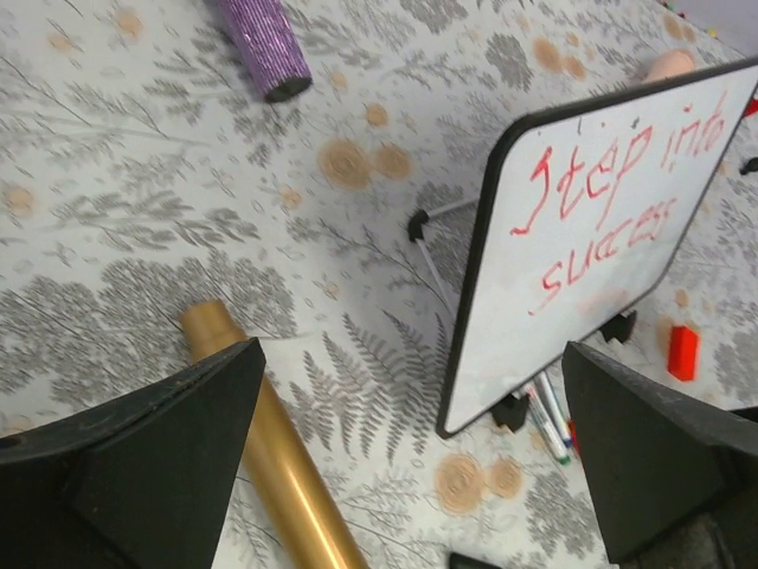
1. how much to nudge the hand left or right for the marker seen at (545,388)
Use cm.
Roughly 10.2 centimeters to the right.
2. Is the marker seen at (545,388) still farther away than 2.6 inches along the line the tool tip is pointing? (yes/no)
Yes
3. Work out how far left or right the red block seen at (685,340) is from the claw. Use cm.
Probably 26.9 centimeters to the right.
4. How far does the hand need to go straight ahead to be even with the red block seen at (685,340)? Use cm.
About 20.5 centimeters, forward only.
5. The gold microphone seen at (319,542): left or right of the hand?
The gold microphone seen at (319,542)? left.
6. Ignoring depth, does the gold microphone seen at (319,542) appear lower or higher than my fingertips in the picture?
In the picture, the gold microphone seen at (319,542) appears lower than the fingertips.
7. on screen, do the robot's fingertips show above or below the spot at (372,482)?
In the image, the robot's fingertips are above the spot at (372,482).
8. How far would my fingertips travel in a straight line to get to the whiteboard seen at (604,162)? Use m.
0.182 meters.
